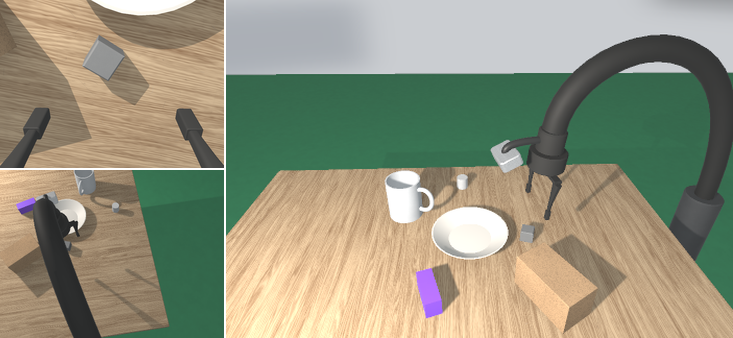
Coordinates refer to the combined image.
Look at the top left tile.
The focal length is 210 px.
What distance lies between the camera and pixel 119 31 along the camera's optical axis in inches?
7.85

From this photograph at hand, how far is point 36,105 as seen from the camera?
0.23m

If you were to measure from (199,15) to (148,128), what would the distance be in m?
0.13

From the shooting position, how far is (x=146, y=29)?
0.654 feet

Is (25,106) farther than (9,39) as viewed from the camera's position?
Yes

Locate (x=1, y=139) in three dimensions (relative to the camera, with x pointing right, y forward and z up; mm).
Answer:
(-130, 244, -65)

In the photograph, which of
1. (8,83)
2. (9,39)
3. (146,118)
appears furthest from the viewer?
(146,118)

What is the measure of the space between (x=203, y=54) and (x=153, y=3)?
0.08 metres

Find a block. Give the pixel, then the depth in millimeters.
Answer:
(103, 58), 181 millimeters

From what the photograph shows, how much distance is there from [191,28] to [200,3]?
0.076 ft

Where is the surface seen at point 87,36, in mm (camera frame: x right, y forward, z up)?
(-24, 200, 46)

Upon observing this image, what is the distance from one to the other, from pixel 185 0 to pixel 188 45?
0.167 ft

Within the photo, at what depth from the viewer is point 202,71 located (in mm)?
218

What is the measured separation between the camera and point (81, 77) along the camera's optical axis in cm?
21.7

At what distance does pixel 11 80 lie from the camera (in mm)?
216

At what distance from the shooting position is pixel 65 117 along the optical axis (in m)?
0.23

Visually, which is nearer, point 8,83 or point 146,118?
point 8,83

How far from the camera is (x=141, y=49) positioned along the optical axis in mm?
207
